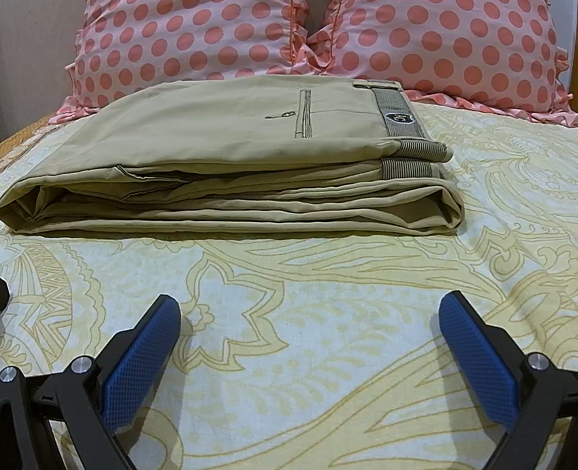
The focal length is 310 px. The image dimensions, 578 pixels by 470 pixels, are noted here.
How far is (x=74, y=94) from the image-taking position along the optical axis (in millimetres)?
469

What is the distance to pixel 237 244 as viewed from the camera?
15.4 centimetres

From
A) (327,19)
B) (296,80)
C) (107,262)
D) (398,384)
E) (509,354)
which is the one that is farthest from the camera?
(327,19)

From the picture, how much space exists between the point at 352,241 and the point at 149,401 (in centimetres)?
11.5

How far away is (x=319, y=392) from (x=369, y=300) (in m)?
0.04

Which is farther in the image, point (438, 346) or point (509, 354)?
point (438, 346)

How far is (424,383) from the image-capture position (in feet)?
0.30

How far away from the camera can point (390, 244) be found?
0.483ft

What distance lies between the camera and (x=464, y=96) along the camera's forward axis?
1.172 feet

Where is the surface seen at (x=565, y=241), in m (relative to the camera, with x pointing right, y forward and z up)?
(0.159, 0.128, -0.008)

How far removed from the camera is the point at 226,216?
6.35 inches

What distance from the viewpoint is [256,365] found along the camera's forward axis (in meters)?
0.10

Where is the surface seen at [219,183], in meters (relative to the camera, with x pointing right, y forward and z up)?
(-0.038, 0.166, 0.028)

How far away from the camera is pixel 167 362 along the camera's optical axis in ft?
0.34

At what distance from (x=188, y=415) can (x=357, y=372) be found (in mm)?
59

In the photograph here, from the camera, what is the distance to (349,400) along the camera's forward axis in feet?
0.30

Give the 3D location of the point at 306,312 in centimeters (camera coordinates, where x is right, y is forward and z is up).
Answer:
(0.7, 12.1, -3.1)

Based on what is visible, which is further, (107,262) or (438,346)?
(107,262)

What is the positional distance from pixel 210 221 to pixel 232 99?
0.543 feet

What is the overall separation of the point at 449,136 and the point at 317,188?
0.18 meters

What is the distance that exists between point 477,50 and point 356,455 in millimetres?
456

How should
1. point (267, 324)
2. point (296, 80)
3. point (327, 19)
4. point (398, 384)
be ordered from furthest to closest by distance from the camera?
point (327, 19) → point (296, 80) → point (267, 324) → point (398, 384)

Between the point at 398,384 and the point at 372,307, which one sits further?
the point at 372,307
